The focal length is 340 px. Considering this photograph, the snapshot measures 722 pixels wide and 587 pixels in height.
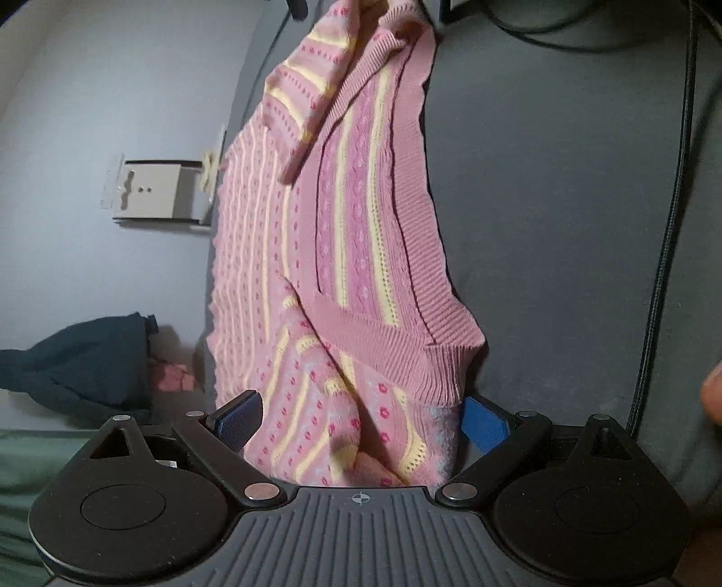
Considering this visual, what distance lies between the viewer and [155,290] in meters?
1.608

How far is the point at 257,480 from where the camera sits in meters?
0.066

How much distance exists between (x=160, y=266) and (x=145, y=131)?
87.0 centimetres

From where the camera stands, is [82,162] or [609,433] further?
[82,162]

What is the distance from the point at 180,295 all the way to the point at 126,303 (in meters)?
0.316

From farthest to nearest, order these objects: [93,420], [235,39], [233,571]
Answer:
[235,39] > [93,420] > [233,571]

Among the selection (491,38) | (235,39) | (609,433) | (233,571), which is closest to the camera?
(233,571)

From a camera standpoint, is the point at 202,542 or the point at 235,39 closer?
the point at 202,542

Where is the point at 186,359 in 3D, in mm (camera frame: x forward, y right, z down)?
(1692, -928, 254)

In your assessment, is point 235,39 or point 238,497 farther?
point 235,39

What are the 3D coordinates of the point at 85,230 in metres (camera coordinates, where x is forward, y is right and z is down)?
(1.374, -1.474, -0.457)

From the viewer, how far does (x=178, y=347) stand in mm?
1670

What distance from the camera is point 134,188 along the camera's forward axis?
1.483m

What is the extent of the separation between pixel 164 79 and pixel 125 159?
0.644m

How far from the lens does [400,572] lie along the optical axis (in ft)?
0.139

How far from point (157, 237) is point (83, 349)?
78.7 cm

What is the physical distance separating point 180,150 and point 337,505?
2158 mm

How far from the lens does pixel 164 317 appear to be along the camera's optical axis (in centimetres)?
163.5

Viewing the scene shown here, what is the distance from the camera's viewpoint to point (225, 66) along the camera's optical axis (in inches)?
69.53

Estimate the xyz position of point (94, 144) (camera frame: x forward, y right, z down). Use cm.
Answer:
(136.3, -153.5, -99.7)

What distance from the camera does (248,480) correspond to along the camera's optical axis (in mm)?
66

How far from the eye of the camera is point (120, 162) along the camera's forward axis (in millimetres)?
1466

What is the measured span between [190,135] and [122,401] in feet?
5.089
